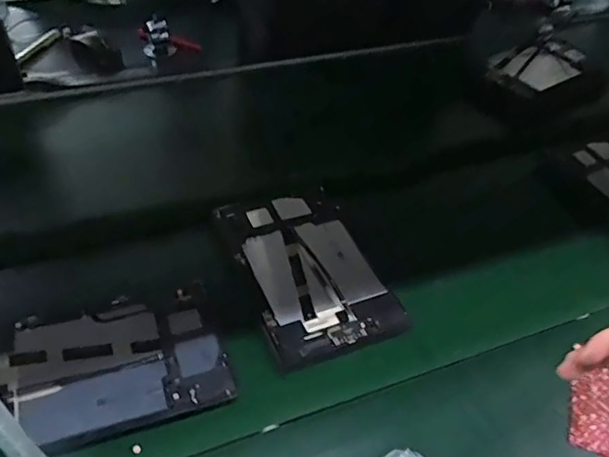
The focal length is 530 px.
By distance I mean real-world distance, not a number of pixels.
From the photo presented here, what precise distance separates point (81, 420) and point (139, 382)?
5.9cm

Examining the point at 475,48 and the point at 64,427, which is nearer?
the point at 64,427

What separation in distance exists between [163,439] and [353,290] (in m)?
0.25

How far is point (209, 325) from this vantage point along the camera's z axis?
0.56 m

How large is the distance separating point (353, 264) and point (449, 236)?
1.603 feet

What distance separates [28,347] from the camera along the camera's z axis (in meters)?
0.52

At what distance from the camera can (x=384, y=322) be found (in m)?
0.57

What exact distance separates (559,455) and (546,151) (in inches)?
19.74

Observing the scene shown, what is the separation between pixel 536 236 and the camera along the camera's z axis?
2.939 feet

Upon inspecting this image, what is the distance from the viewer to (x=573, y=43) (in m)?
1.10

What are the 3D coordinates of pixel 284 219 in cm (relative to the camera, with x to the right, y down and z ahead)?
(-2.5, -1.0, 67.0)

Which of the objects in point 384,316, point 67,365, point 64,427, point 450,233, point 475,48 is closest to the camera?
point 64,427

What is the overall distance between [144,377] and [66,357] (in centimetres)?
8.2

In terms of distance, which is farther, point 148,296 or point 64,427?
point 148,296

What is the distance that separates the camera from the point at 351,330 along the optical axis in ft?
1.82

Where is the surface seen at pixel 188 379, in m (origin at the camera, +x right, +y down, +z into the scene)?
(-0.112, 0.145, 0.502)

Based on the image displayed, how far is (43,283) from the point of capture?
0.57m

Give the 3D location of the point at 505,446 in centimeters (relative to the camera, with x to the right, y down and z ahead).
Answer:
(19.5, 21.1, 49.9)

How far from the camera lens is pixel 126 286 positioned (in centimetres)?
57.5

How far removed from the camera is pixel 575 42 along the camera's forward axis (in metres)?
1.10

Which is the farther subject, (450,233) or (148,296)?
(450,233)

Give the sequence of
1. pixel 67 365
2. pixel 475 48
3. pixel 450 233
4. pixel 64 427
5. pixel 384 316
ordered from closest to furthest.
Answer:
1. pixel 64 427
2. pixel 67 365
3. pixel 384 316
4. pixel 475 48
5. pixel 450 233

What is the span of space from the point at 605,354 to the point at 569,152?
59.0 cm
